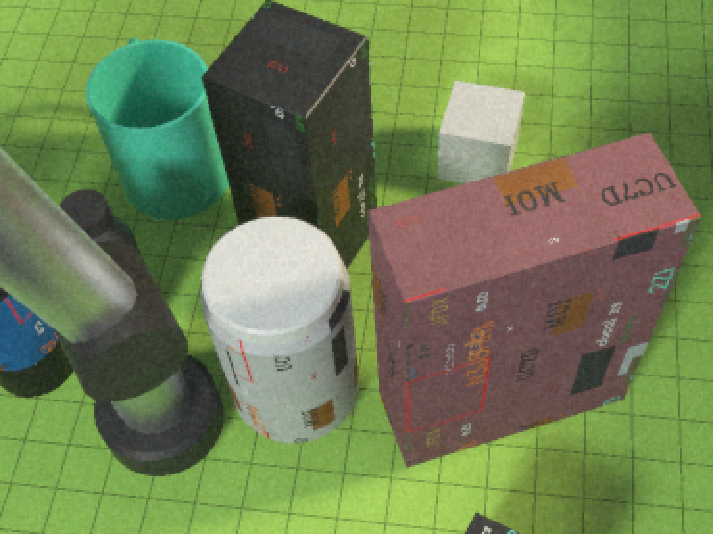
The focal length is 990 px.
Input: In this picture, how far from the camera is the cube seen at <479, 131>?
A) 15 inches
B) 29 inches
C) 4 inches
D) 8 inches
Output: B
Input: In this picture, how far from the camera is the box seen at <296, 123>?
A) 125 inches
B) 71 inches
C) 23 inches
D) 40 inches
Output: C
Input: In this picture, how far from the camera is the jar seen at <283, 327>?
A) 21 inches
B) 10 inches
C) 2 inches
D) 5 inches
Output: A
Input: In this picture, how far from the camera is the spot at pixel <254, 292>?
A) 3 inches
B) 6 inches
C) 12 inches
D) 22 inches
Output: D
Input: In this picture, how far from the camera is the spot at pixel <612, 381>?
A) 25 inches
B) 41 inches
Output: A
